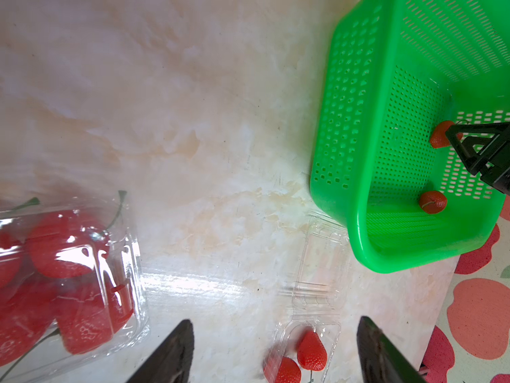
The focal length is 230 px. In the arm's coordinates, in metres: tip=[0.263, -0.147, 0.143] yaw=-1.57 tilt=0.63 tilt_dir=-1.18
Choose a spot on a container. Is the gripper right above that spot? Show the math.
Container: pixel (49, 296)
Spot straight below the gripper: (190, 230)
Offset right in the image ≈ -0.088 m
Offset up in the image ≈ -0.009 m
Image right, in the arm's axes = (cos(yaw), sin(yaw)) = (cos(-1.57), sin(-1.57)) = (0.001, -1.000)
Image up, in the arm's axes = (-sin(yaw), cos(yaw)) = (1.000, 0.001)
Move = offset right × image right + offset up × image up = -0.088 × (0.001, -1.000) + (-0.009) × (1.000, 0.001) = (-0.009, 0.088) m
Target = tip + move = (0.263, -0.147) + (-0.009, 0.088) = (0.254, -0.059) m
Distance to move = √((-0.009)² + 0.088²) = 0.088 m
Lined up (within 0.02 m)? 0.088 ≥ 0.02, so no
